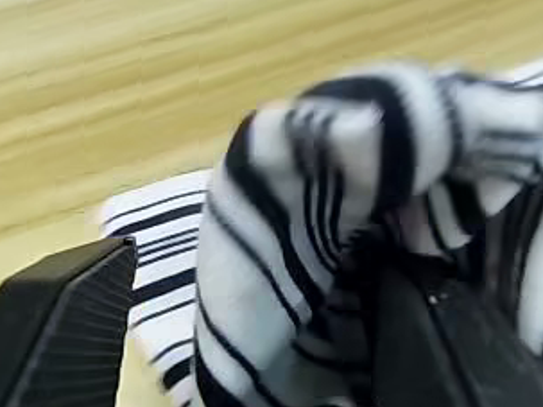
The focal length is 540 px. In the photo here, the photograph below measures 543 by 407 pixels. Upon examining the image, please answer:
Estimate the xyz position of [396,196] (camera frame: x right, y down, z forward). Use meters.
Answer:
(0.017, -0.001, 0.075)

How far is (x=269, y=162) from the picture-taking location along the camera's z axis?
78mm

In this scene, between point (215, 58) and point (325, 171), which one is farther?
point (215, 58)

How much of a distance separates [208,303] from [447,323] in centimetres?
3.8

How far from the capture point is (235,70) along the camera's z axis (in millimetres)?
201

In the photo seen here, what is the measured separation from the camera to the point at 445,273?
7.8 cm

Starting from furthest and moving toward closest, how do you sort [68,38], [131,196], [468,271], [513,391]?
[68,38]
[131,196]
[468,271]
[513,391]

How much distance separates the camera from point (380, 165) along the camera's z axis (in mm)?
71

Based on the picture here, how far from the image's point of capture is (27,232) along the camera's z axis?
0.152 meters

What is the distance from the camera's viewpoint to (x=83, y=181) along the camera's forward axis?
0.163 meters

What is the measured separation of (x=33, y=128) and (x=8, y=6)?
0.094 meters

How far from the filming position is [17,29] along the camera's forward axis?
22.9 centimetres

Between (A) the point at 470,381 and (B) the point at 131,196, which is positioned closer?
(A) the point at 470,381

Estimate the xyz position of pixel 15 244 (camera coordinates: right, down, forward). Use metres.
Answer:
(-0.071, 0.012, 0.149)

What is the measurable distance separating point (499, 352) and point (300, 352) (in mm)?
35

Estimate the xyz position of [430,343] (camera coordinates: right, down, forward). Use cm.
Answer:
(2.0, 1.7, 6.6)

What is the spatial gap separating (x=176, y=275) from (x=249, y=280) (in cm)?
5.8

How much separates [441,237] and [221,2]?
188 millimetres

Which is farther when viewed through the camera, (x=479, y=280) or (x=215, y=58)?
(x=215, y=58)

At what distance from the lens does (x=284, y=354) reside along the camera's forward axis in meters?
0.089

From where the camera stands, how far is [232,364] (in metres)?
0.088

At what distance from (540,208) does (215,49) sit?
0.160 m

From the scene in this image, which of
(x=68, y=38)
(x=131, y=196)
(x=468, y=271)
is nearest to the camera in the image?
(x=468, y=271)
